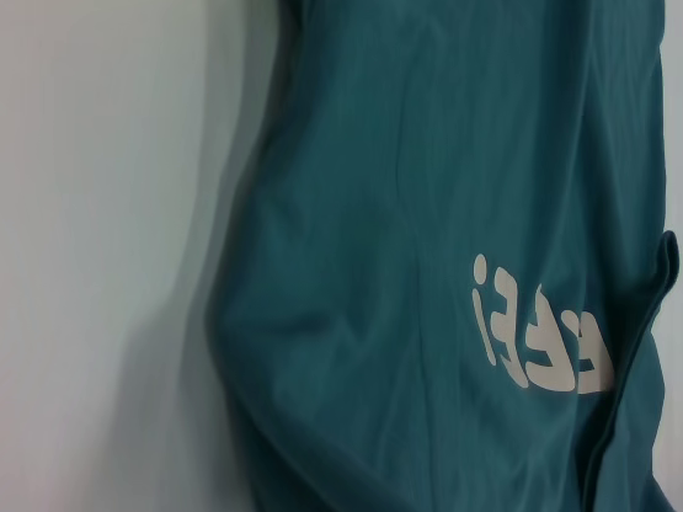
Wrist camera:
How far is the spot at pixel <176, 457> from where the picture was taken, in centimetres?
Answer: It's about 17.8cm away.
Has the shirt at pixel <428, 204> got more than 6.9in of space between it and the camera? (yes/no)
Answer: Yes.
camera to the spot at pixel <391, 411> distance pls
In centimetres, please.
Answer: Roughly 25.1cm from the viewpoint.
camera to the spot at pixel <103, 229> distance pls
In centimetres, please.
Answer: Its depth is about 16.4cm.
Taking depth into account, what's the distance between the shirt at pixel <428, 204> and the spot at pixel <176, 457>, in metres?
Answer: Straight line: 0.145m.
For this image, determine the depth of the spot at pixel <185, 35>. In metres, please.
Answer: Its depth is about 0.188m.
